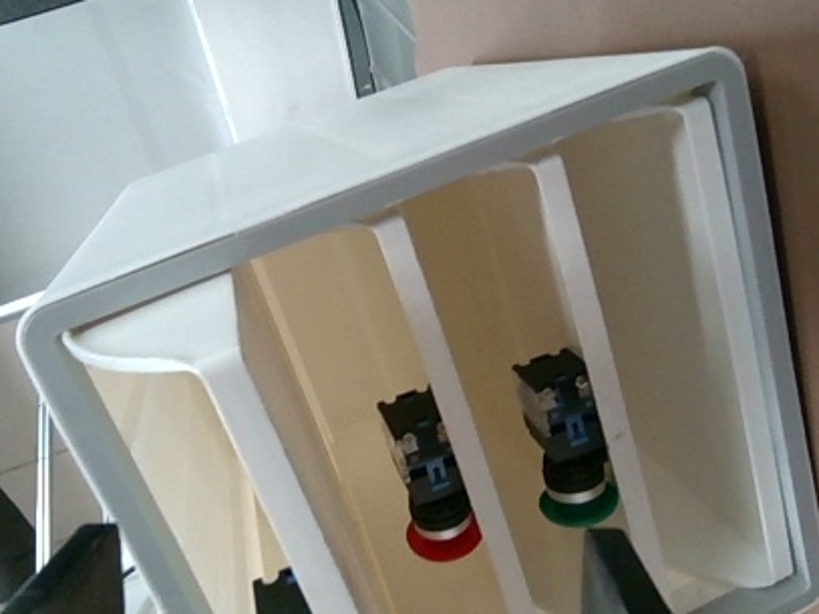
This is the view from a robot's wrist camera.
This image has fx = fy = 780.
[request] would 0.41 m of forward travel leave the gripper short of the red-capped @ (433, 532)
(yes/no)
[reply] no
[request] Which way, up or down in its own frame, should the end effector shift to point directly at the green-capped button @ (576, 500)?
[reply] down
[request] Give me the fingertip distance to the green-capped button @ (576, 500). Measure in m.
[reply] 0.227 m
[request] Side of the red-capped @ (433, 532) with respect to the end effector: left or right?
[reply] right
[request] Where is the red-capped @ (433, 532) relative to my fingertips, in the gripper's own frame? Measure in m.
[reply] right by 0.025 m, then down by 0.077 m, then forward by 0.196 m
